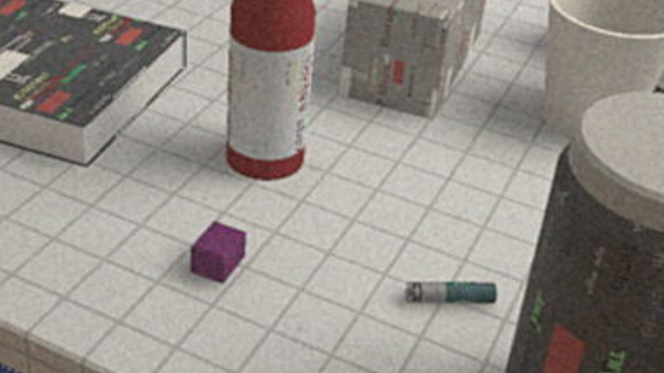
Find the depth of the battery at pixel <452, 292>.

Estimated at 19.3 inches.

Next, the distance between the jar at pixel <637, 287> and the battery at pixel <452, 292>.

I'd say 6.0 inches.

Guess how far point <398, 90> is from the lens.

24.6 inches or so.

